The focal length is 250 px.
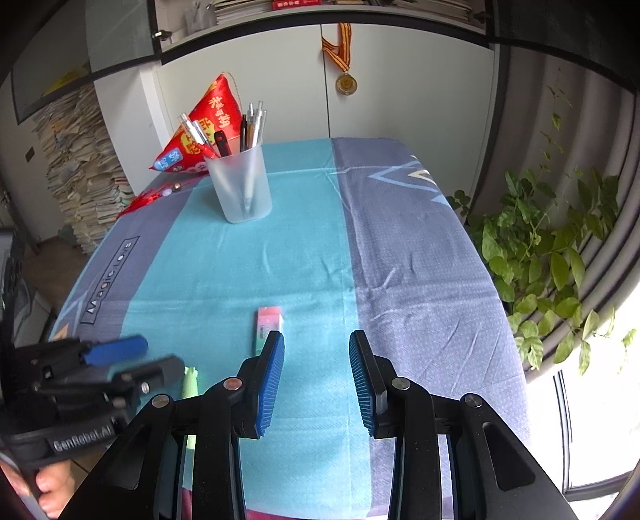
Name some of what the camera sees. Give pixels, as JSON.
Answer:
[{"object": "leafy plant", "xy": [536, 256]}, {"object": "eraser", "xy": [267, 327]}]

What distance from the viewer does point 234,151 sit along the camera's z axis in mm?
277

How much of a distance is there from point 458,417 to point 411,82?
0.771 metres

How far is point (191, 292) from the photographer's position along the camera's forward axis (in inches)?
9.16

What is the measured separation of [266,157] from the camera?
44.3 centimetres

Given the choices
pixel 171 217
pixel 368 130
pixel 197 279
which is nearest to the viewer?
pixel 197 279

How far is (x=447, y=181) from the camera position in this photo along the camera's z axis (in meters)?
0.743

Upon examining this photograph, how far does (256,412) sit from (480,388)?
173 mm

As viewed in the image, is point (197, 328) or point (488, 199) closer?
point (197, 328)

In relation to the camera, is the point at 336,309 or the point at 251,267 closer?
the point at 336,309

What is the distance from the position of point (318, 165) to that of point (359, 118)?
37.3 cm

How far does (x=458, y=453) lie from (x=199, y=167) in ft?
1.614

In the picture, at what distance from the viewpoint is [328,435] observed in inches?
5.60

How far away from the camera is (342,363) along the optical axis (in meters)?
0.177

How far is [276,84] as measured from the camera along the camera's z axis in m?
0.543

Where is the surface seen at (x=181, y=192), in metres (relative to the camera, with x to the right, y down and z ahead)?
(-0.249, -0.148, 0.384)

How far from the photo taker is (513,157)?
539mm

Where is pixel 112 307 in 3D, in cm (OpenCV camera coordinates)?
(-25.4, 4.1, 22.4)
